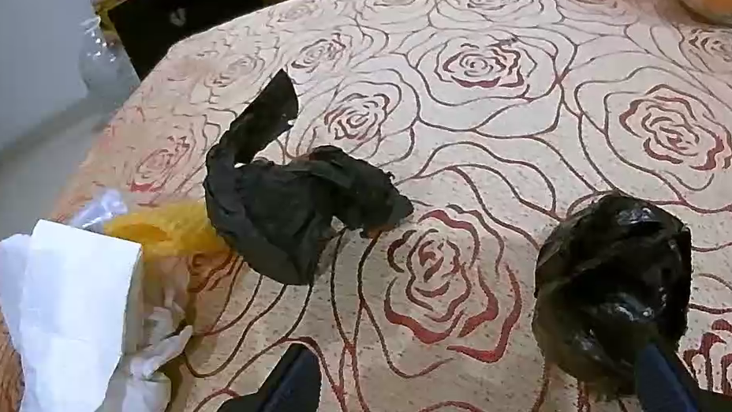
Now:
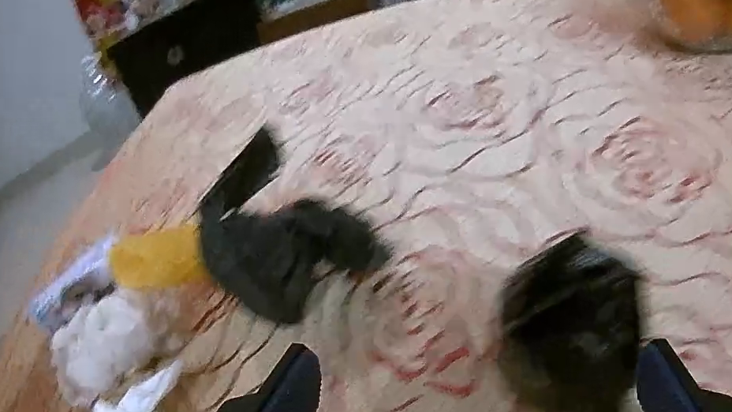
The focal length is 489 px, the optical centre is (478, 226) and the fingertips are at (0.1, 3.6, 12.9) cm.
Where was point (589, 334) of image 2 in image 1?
[633, 297]
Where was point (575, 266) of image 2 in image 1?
[620, 224]
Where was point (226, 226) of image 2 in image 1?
[237, 179]
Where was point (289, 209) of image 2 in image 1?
[302, 161]
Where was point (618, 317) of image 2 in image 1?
[665, 280]
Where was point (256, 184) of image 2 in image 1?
[268, 134]
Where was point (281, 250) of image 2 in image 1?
[295, 203]
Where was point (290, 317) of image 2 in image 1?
[300, 277]
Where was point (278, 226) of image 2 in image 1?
[291, 179]
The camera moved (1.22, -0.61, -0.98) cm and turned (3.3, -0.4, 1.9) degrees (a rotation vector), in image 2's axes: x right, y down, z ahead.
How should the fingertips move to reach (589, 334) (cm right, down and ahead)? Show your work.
Same point in image 1: (633, 297)
Lens distortion: small
With the camera's turn undone = (633, 297) rotated by (-3.3, 0.4, -1.9) degrees = (641, 321)
Shift in x = 641 - 589 = 52 px
Pixels from centre = 641 - 478 = 163 px
Depth = (focal length * move right - pixels from centre * move ahead) / shift = (489 * 1.22 - 163 * (-0.98)) / 52 = (596.58 - (-159.74)) / 52 = 756.32 / 52 = 14.5 cm
Right of the camera = (x - centre x) * depth / focal length = (589 - 478) * 14.5 / 489 = 3.3 cm
Down from the camera = (y - centre y) * depth / focal length = (334 - 226) * 14.5 / 489 = 3.2 cm
From the fingertips = (right, down, depth) - fingertips = (3.3, 3.2, 14.5) - (0.1, 3.6, 12.9) = (3.2, -0.4, 1.6) cm
If I closed now, would that point be between the fingertips? no
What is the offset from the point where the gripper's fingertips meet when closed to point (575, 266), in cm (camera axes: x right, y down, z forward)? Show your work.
Same point in image 1: (620, 224)
Lens distortion: small
With the camera's turn undone = (620, 224) rotated by (-3.3, 0.4, -1.9) degrees = (624, 247)
Shift in x = 624 - 575 = 49 px
Pixels from centre = 624 - 478 = 146 px
Depth = (focal length * move right - pixels from centre * move ahead) / shift = (489 * 1.22 - 146 * (-0.98)) / 49 = (596.58 - (-143.08)) / 49 = 739.66 / 49 = 15.1 cm
Right of the camera = (x - centre x) * depth / focal length = (575 - 478) * 15.1 / 489 = 3.0 cm
Down from the camera = (y - centre y) * depth / focal length = (266 - 226) * 15.1 / 489 = 1.2 cm
From the fingertips = (right, down, depth) - fingertips = (3.0, 1.2, 15.1) - (0.1, 3.6, 12.9) = (2.9, -2.4, 2.2) cm
If I closed now, would that point be between the fingertips? no
